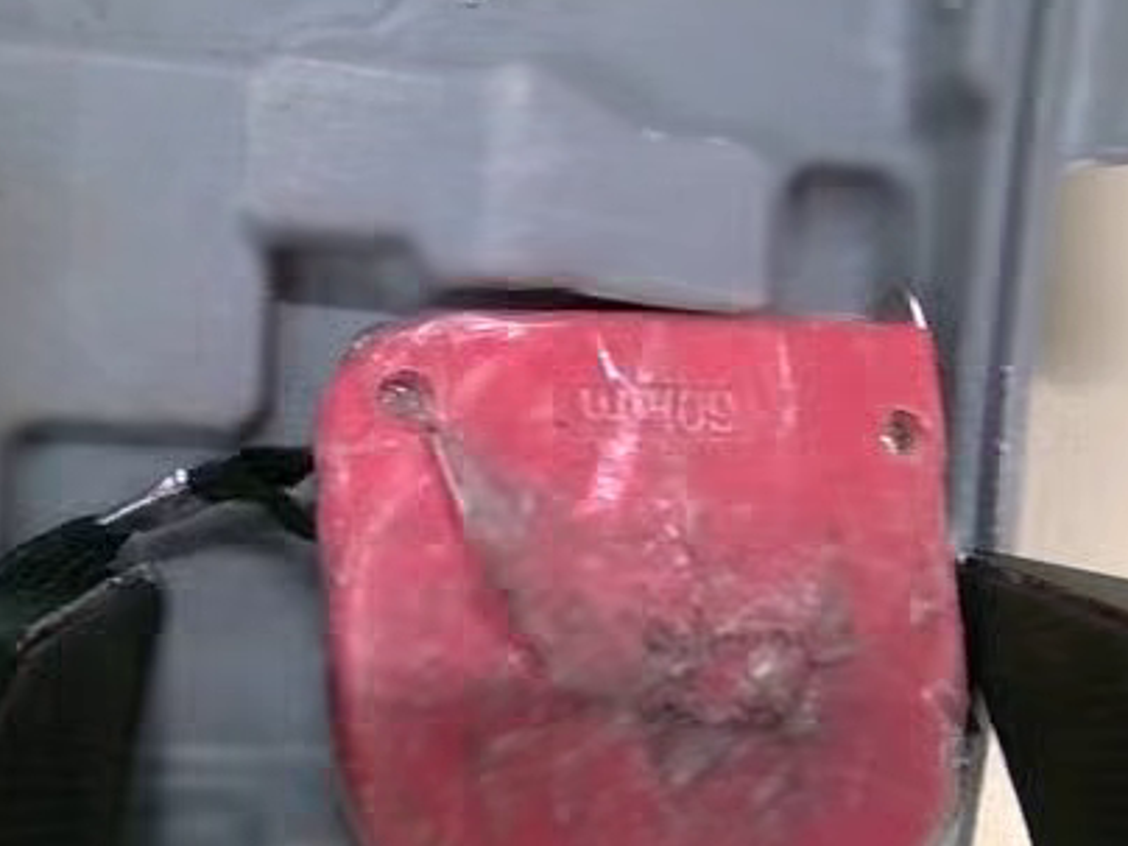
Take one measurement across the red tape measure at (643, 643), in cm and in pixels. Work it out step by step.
Actual size: about 5.2 cm
Edge pixels: (333, 670), (959, 616)
Size in the image = sqrt((959 - 333)^2 + (670 - 616)^2) = 628 px
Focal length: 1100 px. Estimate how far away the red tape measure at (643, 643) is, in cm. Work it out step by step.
Distance = focal length * actual size / size in the image = 1100 * 5.2 / 628 = 9.1 cm
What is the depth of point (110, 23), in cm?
9.5
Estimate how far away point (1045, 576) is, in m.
0.091
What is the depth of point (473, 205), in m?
0.099
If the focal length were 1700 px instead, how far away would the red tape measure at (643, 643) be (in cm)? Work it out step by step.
Distance = focal length * actual size / size in the image = 1700 * 5.2 / 628 = 14.1 cm
